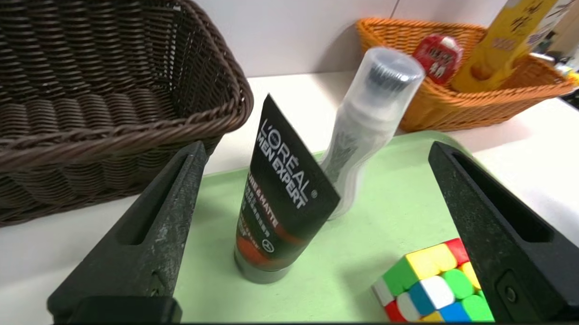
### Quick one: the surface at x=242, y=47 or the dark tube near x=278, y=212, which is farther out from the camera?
the surface at x=242, y=47

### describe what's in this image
A gripper's two dark fingers are over a green surface with a black L'Oreal Men Expert tube, a clear bottle with a grey cap and a colourful puzzle cube, with a dark brown basket and an orange basket behind.

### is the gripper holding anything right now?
No, the fingers are open and don't appear to be gripping anything.

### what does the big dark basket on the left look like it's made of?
It looks like woven wicker or a plastic imitation of it.

